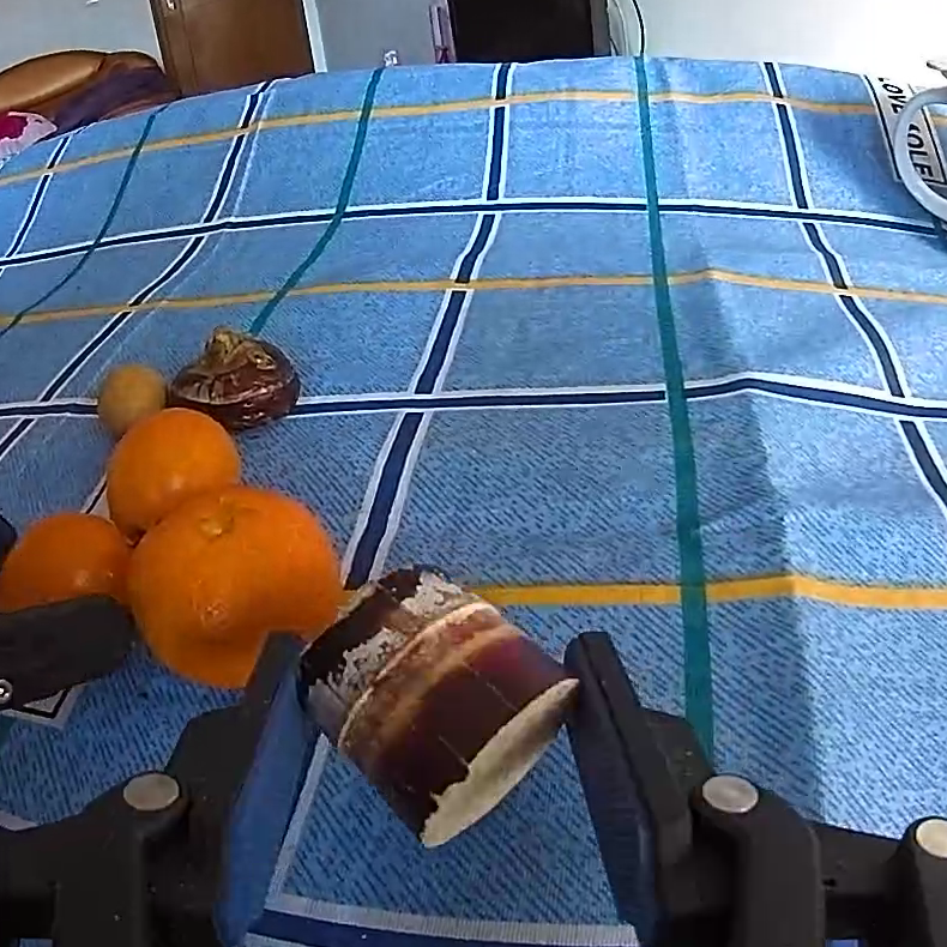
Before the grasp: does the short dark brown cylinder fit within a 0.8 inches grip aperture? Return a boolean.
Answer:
false
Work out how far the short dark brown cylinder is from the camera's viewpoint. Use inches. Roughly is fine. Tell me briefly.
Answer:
It's roughly 4 inches from the lens.
